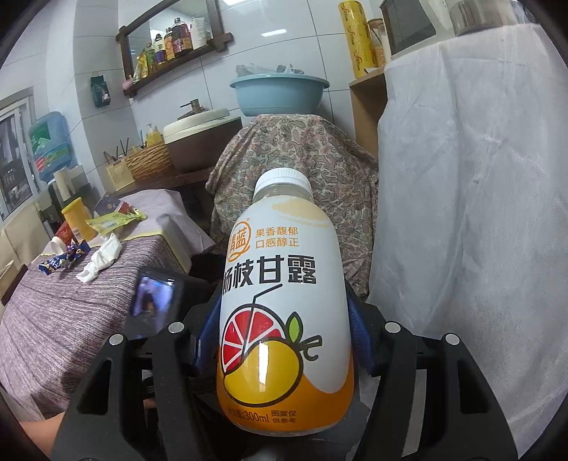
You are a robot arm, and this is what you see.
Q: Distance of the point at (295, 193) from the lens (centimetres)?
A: I'd estimate 12.0 cm.
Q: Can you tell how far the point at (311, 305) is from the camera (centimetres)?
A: The camera is 7.6 cm from the point at (311, 305).
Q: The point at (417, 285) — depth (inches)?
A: Roughly 9.0 in.
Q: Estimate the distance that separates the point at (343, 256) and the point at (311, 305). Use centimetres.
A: They're about 70.2 cm apart.
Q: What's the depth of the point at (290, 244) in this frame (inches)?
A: It's 3.5 in away.
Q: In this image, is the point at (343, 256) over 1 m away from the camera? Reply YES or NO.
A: NO
